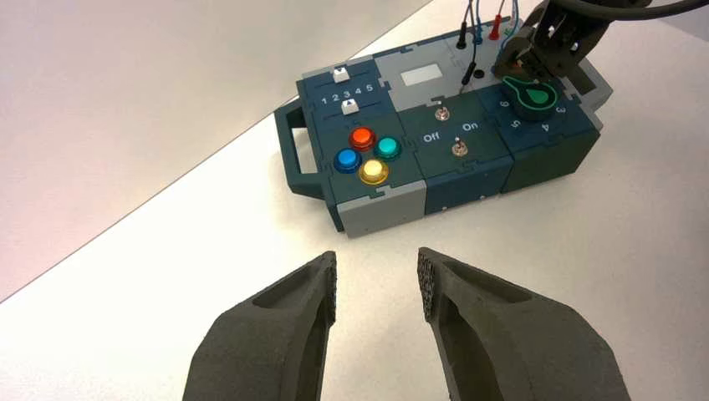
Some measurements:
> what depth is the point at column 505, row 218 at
45.3 cm
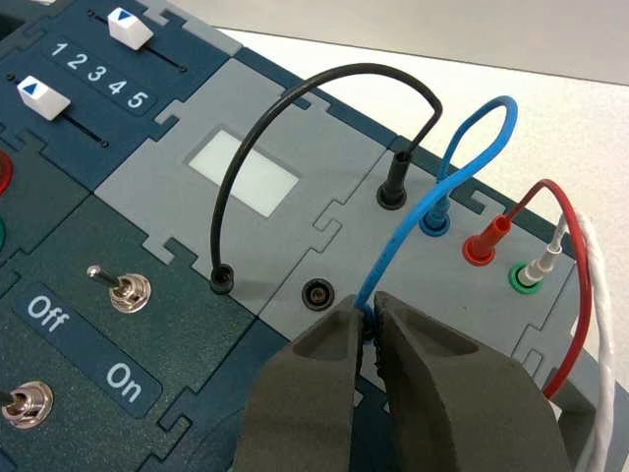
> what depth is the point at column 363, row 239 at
18.5 cm
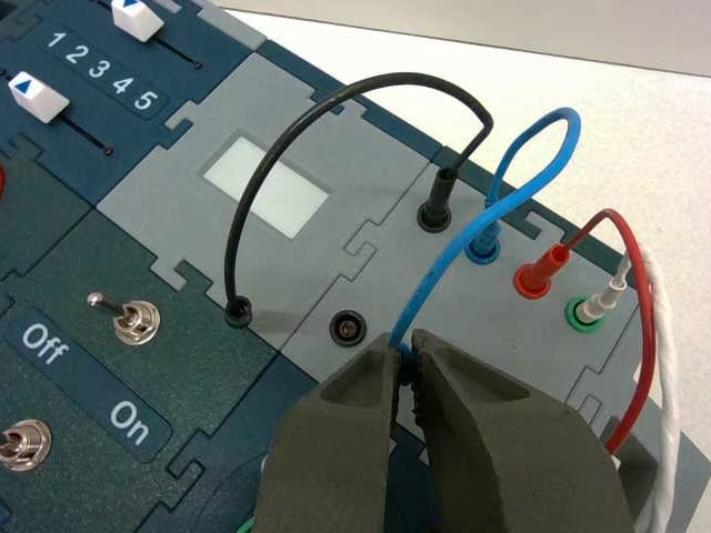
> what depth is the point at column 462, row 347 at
17.3 cm
